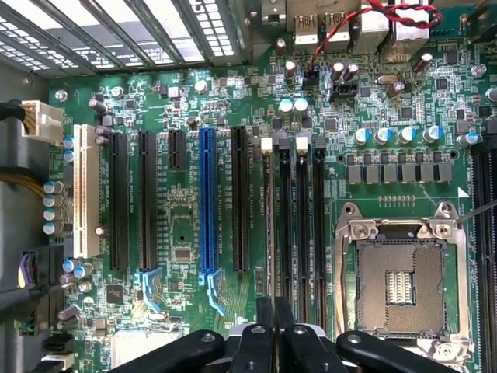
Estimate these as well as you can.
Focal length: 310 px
Query: What's the range from the camera to the bare CPU socket? (in inches)
Result: 7.2 inches.
Query: Judging by the image, how wide do you think the bare CPU socket is? (in inches)
Result: 1.9 inches.
Query: Estimate, in the real 3D scene, the distance from the bare CPU socket at pixel (399, 284) to the ram at pixel (269, 224). (in inches)
Result: 3.4 inches.
